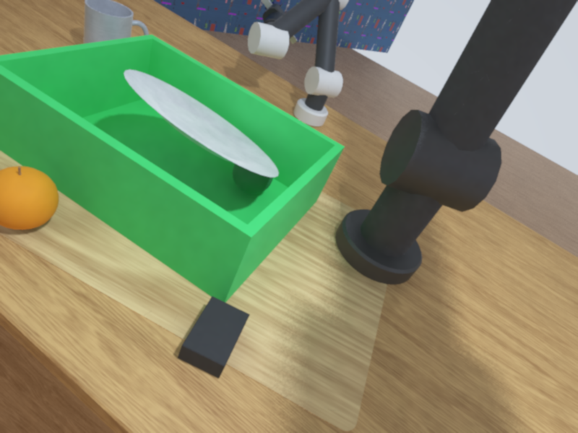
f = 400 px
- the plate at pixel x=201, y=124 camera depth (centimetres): 60
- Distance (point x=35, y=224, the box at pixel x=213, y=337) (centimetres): 24
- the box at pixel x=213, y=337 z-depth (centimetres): 42
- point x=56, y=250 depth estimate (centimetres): 47
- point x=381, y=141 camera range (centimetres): 103
